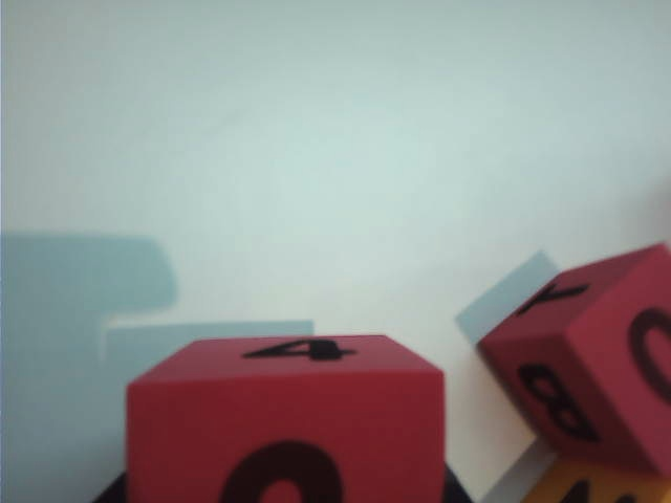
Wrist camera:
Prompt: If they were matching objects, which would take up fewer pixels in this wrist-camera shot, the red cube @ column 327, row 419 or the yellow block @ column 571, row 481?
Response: the yellow block

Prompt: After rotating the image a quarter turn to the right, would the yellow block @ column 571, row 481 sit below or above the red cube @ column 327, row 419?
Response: below

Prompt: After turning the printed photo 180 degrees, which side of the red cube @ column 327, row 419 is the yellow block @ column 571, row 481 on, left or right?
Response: left

